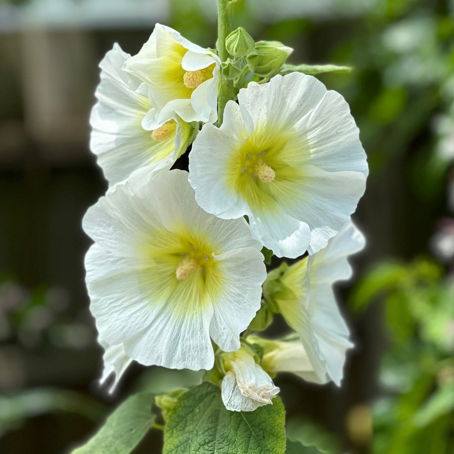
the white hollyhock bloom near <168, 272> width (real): 8.8 centimetres
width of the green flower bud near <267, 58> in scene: 1.8 centimetres
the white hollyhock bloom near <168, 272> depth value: 44.6 centimetres
